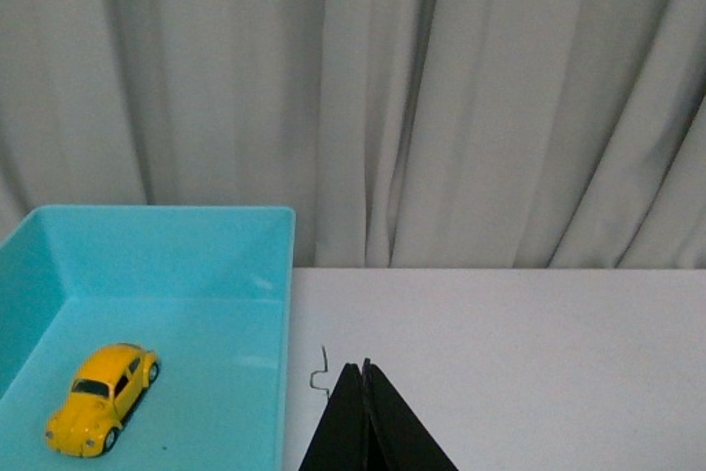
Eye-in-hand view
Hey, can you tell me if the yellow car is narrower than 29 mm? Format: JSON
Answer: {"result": false}
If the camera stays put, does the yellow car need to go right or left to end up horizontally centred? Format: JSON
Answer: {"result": "right"}
